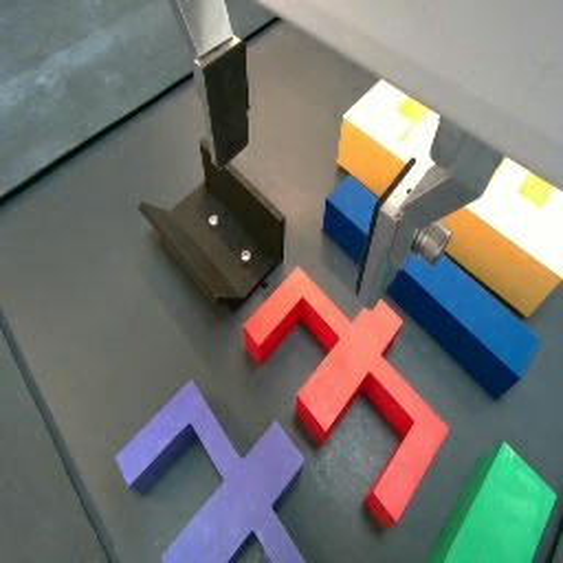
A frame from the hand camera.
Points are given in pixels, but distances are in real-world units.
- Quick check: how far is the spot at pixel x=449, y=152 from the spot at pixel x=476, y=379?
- 25.6 centimetres.
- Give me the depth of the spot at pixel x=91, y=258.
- 35.7 centimetres.
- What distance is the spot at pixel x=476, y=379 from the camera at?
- 29.7 centimetres.
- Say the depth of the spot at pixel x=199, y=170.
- 41.2 centimetres.
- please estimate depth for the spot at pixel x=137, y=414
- 28.7 centimetres.
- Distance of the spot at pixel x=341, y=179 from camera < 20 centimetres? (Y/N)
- N.
